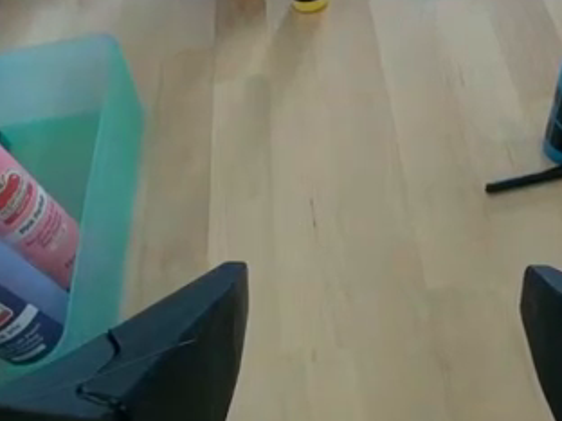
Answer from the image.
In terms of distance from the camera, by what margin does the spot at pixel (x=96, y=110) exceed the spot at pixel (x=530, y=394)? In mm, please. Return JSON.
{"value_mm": 185}

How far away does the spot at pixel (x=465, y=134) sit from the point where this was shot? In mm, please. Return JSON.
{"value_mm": 409}

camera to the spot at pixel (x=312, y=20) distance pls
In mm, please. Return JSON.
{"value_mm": 504}

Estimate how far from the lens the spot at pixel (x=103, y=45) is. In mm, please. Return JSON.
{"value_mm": 445}

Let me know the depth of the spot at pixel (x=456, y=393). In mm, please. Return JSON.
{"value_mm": 323}

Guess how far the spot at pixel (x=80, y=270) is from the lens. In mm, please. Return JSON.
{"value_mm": 341}

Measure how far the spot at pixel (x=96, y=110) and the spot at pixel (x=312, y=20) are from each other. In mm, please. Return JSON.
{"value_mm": 199}

